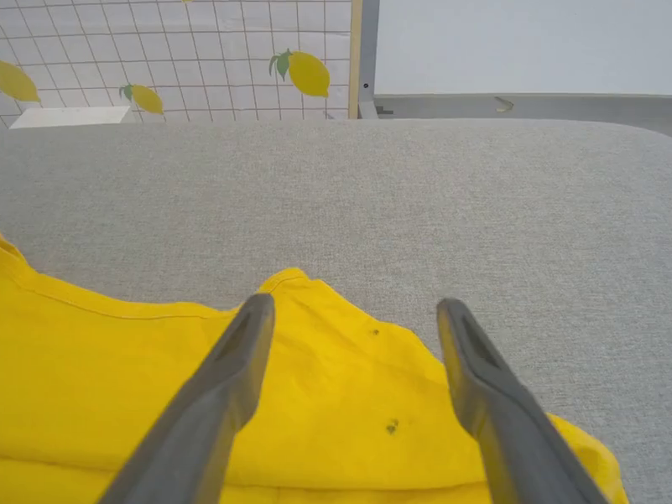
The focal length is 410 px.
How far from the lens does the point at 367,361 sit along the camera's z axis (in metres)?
0.197

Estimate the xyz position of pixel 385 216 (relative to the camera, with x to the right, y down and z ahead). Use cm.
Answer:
(3.4, -2.4, 28.5)

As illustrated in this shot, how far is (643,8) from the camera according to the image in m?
0.957

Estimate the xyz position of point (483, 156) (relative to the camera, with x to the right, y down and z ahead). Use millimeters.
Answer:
(125, -81, 353)

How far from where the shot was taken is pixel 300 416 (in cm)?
17.5

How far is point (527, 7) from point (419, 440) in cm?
108.5

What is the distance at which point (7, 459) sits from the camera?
0.159m

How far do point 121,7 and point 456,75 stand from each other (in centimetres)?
75.5

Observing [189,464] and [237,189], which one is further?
[237,189]

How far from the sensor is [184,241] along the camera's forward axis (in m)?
0.263

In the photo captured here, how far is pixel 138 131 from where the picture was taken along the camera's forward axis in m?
0.382

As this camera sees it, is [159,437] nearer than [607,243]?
Yes

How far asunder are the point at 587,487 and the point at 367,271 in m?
0.191

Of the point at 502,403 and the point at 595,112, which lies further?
the point at 595,112

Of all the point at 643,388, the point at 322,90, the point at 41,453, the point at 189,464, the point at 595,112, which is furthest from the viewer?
the point at 595,112

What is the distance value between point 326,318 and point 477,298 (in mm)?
89

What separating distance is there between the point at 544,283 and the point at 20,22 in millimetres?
969

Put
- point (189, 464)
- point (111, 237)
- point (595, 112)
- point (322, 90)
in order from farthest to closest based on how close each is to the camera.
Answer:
point (595, 112), point (322, 90), point (111, 237), point (189, 464)

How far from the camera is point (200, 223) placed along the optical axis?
0.276m

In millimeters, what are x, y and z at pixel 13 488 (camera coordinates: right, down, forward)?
(-122, 90, 149)

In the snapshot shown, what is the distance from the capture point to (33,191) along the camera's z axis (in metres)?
0.300

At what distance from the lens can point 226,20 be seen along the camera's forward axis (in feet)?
2.516

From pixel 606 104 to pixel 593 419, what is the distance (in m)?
1.307
